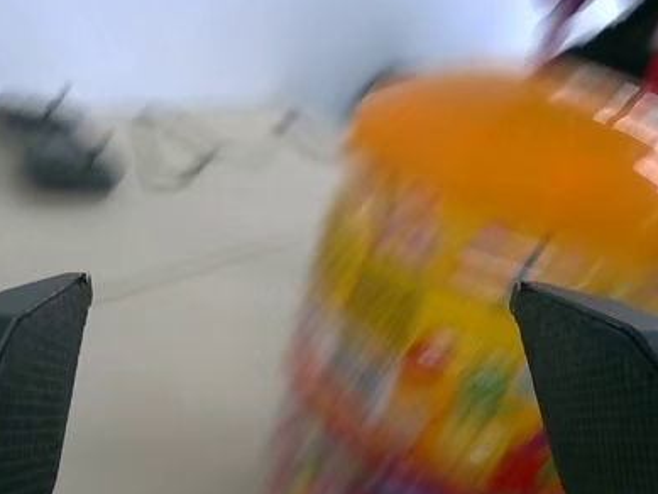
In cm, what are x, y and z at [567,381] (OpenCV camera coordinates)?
(3.1, 1.8, 9.1)

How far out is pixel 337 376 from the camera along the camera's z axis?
25.5cm

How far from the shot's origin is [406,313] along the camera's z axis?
0.229m

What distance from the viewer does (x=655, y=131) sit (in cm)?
22.9

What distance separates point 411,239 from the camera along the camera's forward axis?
224 mm

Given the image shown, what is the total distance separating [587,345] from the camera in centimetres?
8.7

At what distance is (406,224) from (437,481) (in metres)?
0.096

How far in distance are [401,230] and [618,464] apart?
152 mm

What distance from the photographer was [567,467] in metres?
0.090

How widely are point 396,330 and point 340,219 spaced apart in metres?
0.047

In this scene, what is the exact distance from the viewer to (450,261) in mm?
217

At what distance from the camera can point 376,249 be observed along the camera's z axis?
23.3cm

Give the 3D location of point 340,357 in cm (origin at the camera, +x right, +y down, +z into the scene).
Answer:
(0.4, 4.2, 25.1)

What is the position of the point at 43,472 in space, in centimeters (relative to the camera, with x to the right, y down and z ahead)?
(-3.4, 2.7, 7.6)

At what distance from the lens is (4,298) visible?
80 millimetres

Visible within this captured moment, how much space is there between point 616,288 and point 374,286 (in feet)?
0.245
